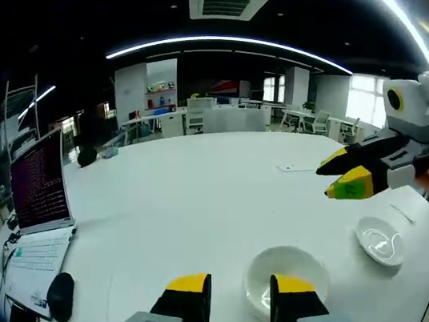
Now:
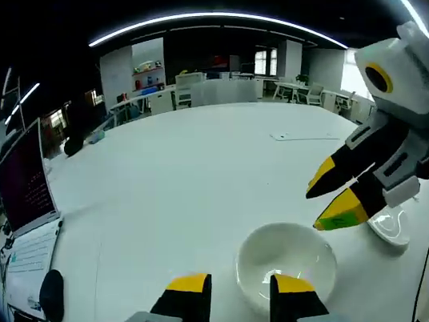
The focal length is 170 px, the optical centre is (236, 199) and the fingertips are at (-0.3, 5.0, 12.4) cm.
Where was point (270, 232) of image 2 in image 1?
[275, 253]
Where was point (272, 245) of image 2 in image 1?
[276, 264]
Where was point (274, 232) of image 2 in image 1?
[279, 253]
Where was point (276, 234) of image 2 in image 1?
[280, 254]
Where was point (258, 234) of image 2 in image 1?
[265, 254]
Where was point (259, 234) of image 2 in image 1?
[266, 254]
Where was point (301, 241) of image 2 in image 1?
[300, 261]
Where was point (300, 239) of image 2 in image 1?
[300, 259]
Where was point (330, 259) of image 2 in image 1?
[325, 280]
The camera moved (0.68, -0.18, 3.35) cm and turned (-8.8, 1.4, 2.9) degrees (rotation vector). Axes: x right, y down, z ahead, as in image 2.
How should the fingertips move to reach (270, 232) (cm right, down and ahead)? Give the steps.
In image 1: (275, 253)
Lens distortion: small
Corrected for the turn = (275, 253) rotated by (8.8, -1.4, -2.9) degrees = (271, 223)
Disparity in y = 223 - 232 = -9 px, too small to triangulate
Estimated depth ≈ 17.1 cm
Right of the camera ≈ 3.6 cm
Down from the camera ≈ 3.5 cm
Offset = (right, down, depth) - fingertips = (3.6, 3.5, 17.1) - (-0.3, 5.0, 12.4) = (3.9, -1.5, 4.7) cm
Between the fingers? no
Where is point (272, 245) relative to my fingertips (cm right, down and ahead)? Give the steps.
In image 1: (276, 264)
Lens distortion: too large to triangulate
Estimated depth ≈ 17.4 cm
Right of the camera ≈ 3.9 cm
Down from the camera ≈ 5.0 cm
Offset = (right, down, depth) - fingertips = (3.9, 5.0, 17.4) - (-0.3, 5.0, 12.4) = (4.2, 0.0, 5.0) cm
Between the fingers? no
